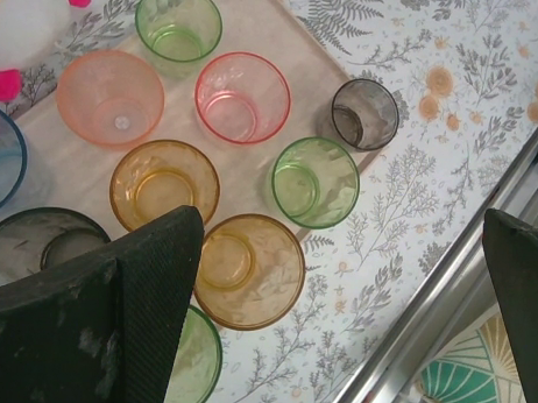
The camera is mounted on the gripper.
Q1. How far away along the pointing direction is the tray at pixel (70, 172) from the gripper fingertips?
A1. about 0.18m

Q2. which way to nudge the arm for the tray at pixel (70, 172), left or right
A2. left

